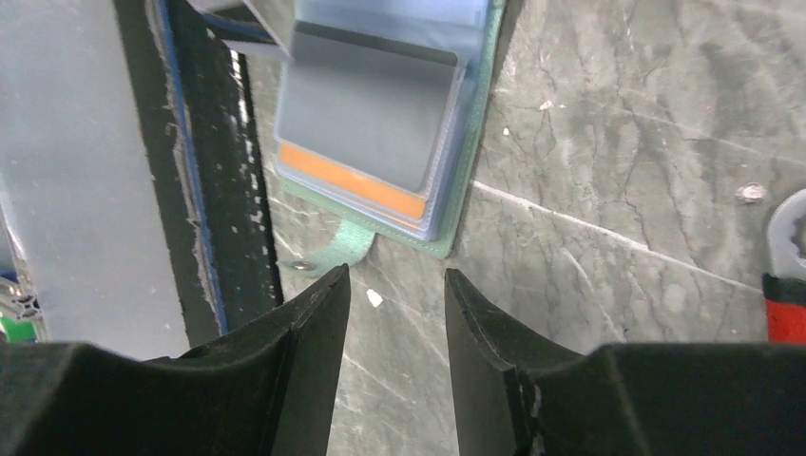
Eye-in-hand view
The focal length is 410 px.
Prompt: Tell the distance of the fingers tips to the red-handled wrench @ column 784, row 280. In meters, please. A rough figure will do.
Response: Around 0.12 m to the red-handled wrench @ column 784, row 280.

